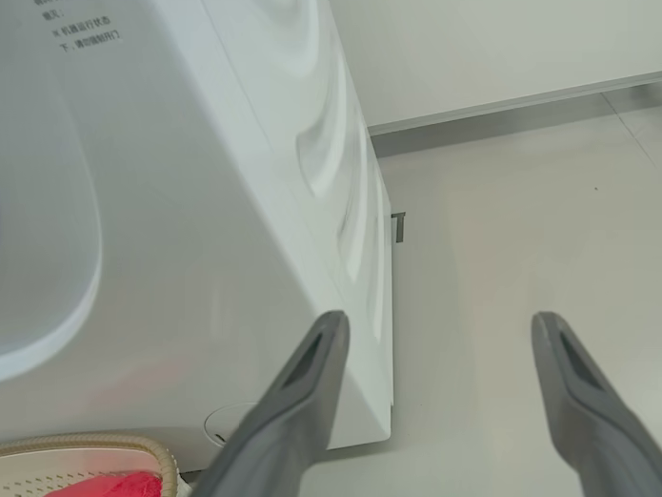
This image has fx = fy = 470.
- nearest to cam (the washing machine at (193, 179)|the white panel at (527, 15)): washing machine
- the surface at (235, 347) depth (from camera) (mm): 356
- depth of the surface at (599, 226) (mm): 616
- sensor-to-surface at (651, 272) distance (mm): 525
